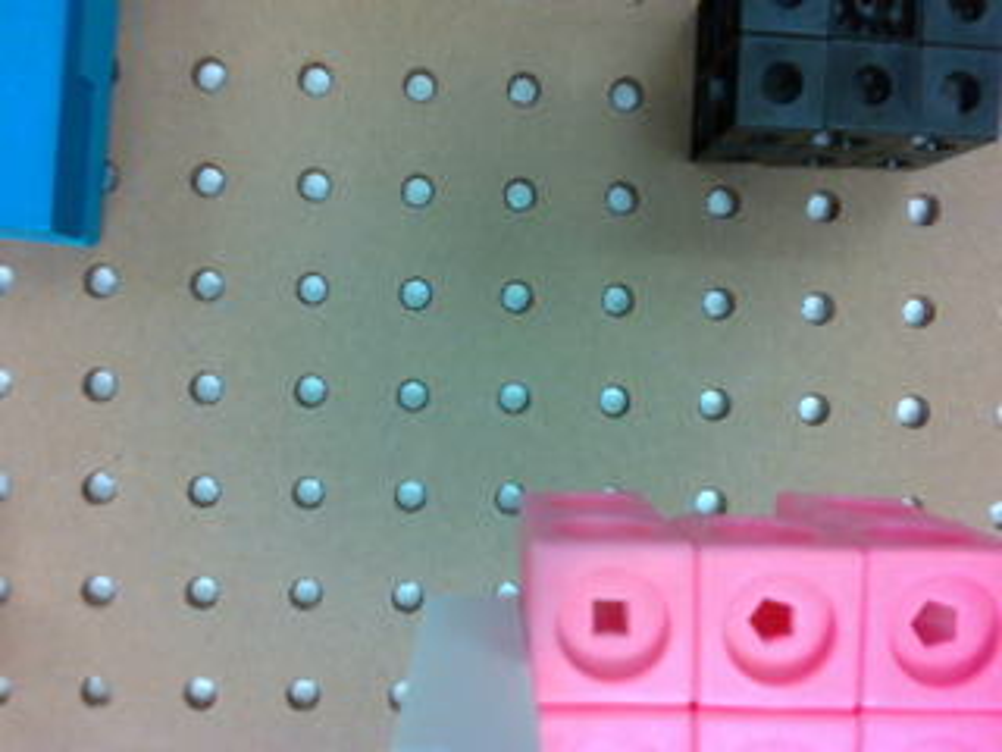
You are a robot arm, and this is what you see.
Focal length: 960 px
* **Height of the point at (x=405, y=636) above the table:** 0.000 m.
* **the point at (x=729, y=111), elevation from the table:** 0.035 m.
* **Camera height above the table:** 0.240 m.
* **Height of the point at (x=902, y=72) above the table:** 0.038 m.
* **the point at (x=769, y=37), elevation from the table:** 0.039 m.
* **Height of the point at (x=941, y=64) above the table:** 0.038 m.
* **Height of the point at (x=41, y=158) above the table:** 0.030 m.
